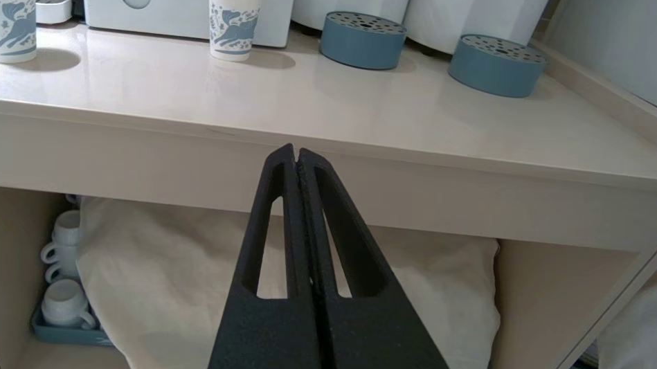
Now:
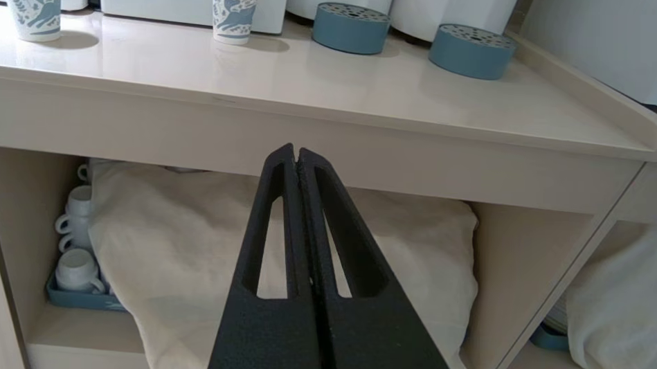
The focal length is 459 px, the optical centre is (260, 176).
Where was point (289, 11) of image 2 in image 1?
[294, 21]
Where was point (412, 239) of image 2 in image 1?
[429, 268]
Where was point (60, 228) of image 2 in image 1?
[46, 258]
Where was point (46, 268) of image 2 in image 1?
[30, 301]
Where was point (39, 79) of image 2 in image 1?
[7, 110]
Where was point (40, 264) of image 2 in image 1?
[24, 297]
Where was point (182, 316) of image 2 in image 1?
[178, 354]
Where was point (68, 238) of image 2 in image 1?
[55, 268]
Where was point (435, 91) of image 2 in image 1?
[459, 114]
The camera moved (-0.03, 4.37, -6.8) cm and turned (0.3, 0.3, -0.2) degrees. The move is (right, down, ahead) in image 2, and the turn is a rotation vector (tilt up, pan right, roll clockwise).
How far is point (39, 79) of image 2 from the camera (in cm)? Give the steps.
In image 1: (7, 110)
Lens distortion: small
With the camera's turn undone = (7, 110) rotated by (-0.3, -0.3, 0.2) degrees = (4, 111)
Parallax in x = 4 - 39 = -35 px
Pixels from centre = 4 - 260 = -256 px
Depth = (focal length * move right - pixels from centre * move ahead) / parallax = (459 * (-0.03) - (-256) * (-6.8)) / (-35) = (-13.77 - 1740.8) / (-35) = -1754.57 / (-35) = 50.1 cm
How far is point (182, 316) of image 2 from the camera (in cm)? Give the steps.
In image 1: (178, 354)
Lens distortion: small
With the camera's turn undone = (178, 354) rotated by (-0.3, -0.3, 0.2) degrees = (175, 357)
Parallax in y = 357 - 316 = 41 px
Pixels from centre = 357 - 176 = 181 px
Depth = (focal length * move down - pixels from centre * move ahead) / parallax = (459 * 4.37 - 181 * (-6.8)) / 41 = (2005.83 - (-1230.8)) / 41 = 3236.63 / 41 = 78.9 cm
